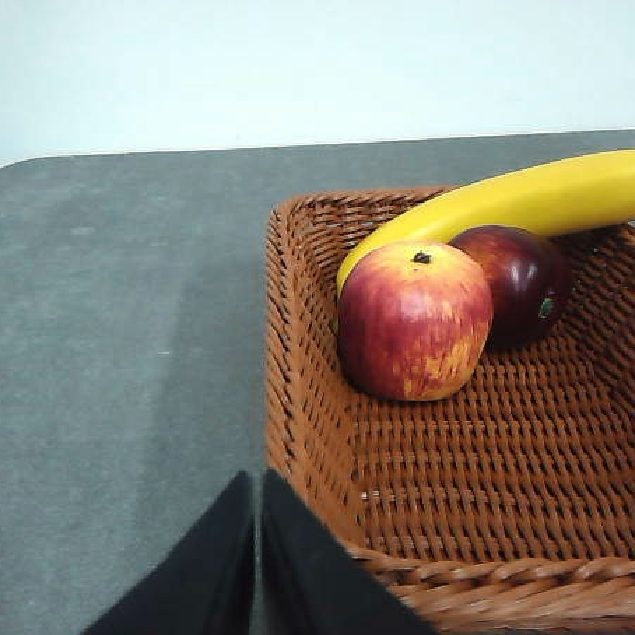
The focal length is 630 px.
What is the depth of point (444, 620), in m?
0.177
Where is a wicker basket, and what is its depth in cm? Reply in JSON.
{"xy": [525, 502], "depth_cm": 25.7}
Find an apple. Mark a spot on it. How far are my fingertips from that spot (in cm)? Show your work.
Where the fingertips would meet: at (263, 489), depth: about 12.3 cm
Apple: at (413, 304), depth: about 27.2 cm
Ahead = object depth - fingertip depth = 27.2 - 12.3 = 14.9 cm
Right of the fingertips: about 6.6 cm
Down from the fingertips: about -4.4 cm
Distance = sqrt(ahead^2 + right^2 + down^2) = sqrt(14.9^2 + 6.6^2 + (-4.4)^2) = 16.9 cm
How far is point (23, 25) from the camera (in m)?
0.633
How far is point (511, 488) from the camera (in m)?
0.264
